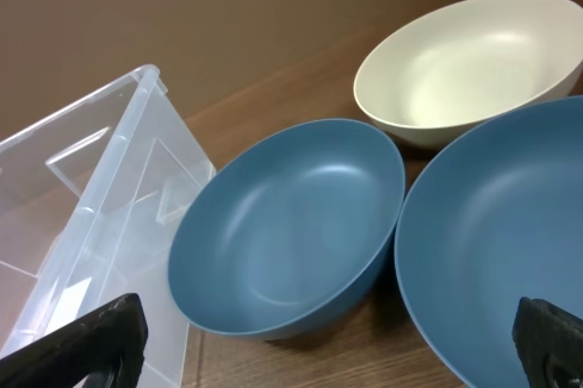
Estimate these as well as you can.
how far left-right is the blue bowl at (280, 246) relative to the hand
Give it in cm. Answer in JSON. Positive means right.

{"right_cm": -5.3}

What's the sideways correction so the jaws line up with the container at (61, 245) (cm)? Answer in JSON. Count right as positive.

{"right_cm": -16.0}

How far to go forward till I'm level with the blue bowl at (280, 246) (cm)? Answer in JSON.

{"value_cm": 20.7}

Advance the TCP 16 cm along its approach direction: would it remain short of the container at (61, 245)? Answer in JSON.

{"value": false}

